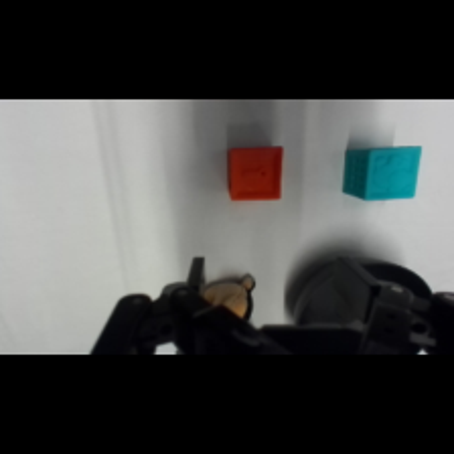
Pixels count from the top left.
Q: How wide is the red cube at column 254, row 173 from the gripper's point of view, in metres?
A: 0.055 metres
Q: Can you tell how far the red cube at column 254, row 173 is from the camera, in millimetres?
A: 268 millimetres
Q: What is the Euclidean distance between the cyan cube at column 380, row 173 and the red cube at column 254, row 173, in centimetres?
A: 13.8 centimetres
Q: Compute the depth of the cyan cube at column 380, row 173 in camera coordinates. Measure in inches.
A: 10.6 inches
